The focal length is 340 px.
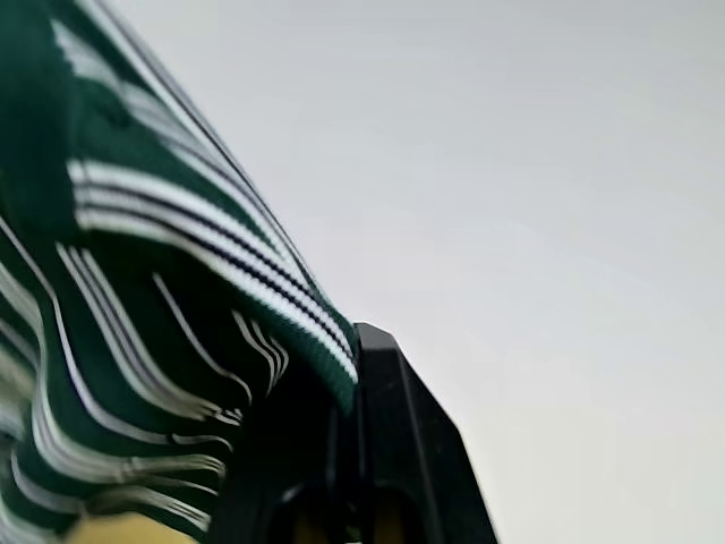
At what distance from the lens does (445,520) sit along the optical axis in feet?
0.167

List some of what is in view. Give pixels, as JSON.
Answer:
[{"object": "T-shirt", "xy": [125, 317]}]
